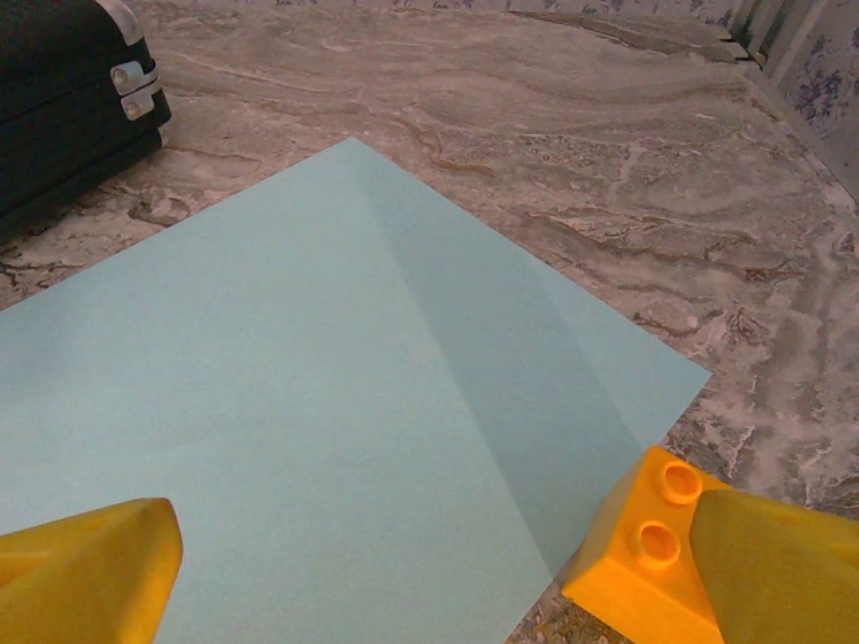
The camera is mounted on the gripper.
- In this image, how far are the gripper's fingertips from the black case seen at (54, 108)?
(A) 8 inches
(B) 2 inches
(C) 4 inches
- (A) 8 inches
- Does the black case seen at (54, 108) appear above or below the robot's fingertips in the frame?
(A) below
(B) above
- (B) above
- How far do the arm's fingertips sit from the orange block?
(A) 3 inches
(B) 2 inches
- (B) 2 inches
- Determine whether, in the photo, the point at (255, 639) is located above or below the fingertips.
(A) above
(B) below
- (B) below
